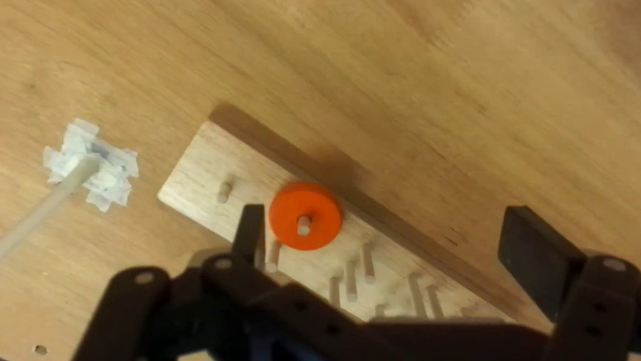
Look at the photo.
how far away is the bright orange round disc near x=321, y=216 from the camera in this shot
No need to be exact. Answer: 8 in
what's the real distance the small pale wooden board near x=212, y=161 to point x=455, y=141
No need to be exact. Answer: 5 in
the depth at the small pale wooden board near x=212, y=161? No need to be exact. Answer: 9 in
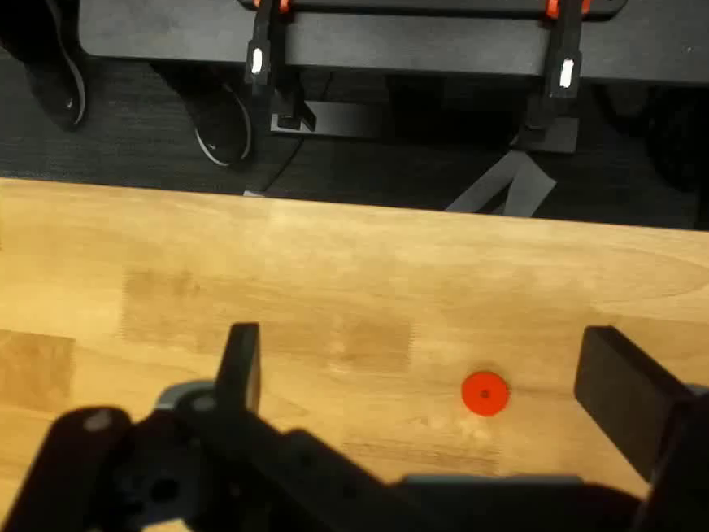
how far away is the single orange disc near x=484, y=394 from the camera in this shot
No need to be exact. Answer: 20 in
what's the real distance the single orange disc near x=484, y=394 to the table near x=311, y=242
No need to be exact. Answer: 8 in
the depth at point x=300, y=35? No need to be exact. Answer: 19 in
